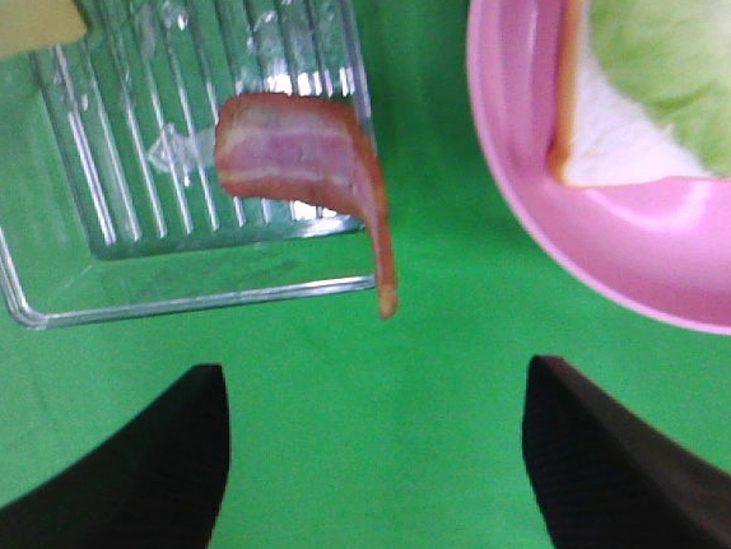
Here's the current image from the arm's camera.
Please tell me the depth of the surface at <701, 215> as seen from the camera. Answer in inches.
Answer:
I'd estimate 9.5 in.
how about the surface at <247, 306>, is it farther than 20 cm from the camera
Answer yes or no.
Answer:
Yes
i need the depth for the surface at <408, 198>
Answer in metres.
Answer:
Somewhere near 0.250 m.
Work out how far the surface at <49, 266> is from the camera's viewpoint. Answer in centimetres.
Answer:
26.7 cm from the camera.
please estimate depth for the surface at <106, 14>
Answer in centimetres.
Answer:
The depth is 23.3 cm.
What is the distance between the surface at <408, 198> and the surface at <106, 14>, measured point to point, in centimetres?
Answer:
About 13.3 cm apart.
